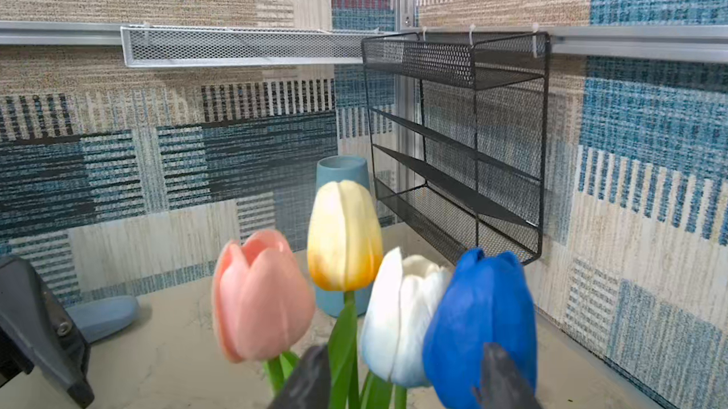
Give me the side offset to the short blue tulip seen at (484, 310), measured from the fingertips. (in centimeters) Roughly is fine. Right: 2 centimeters.
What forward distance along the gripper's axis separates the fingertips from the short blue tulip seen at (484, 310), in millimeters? 10 millimeters.
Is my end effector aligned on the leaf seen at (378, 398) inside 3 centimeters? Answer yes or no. No.
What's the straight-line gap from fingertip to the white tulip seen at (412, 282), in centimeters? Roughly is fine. 5 centimeters.
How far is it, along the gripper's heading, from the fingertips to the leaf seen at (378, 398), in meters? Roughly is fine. 0.04 meters.
